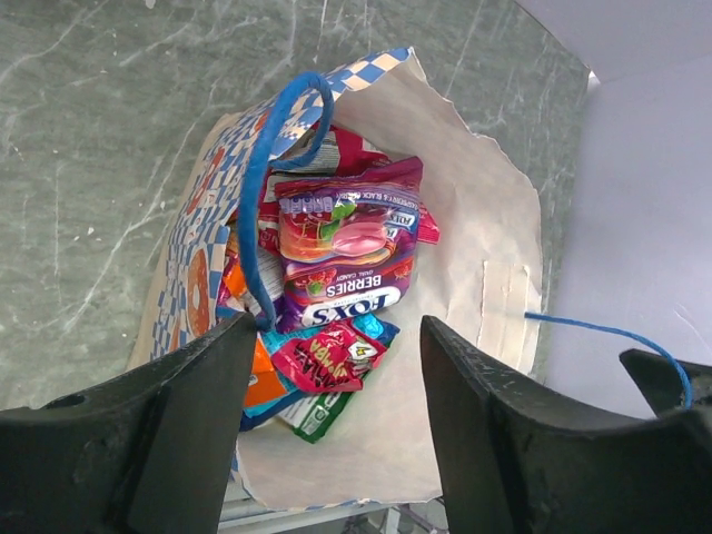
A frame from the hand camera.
I'm checking: the point at column 645, row 379 further than 600mm from the camera?

no

I'm checking: the point at column 176, row 138 further than 810mm from the camera?

no

I'm checking: the point at column 328, row 40 further than 800mm from the camera?

no

I'm checking: the point at column 530, row 263 further than 500mm from the camera?

no

I'm checking: the point at column 18, row 92 further than 150mm from the camera?

yes

I'm checking: the point at column 195, row 315 further than 100mm from the camera?

yes

If I'm looking through this camera, how far away is the point at column 480, row 33? Answer in a sentence.

Its depth is about 669mm.

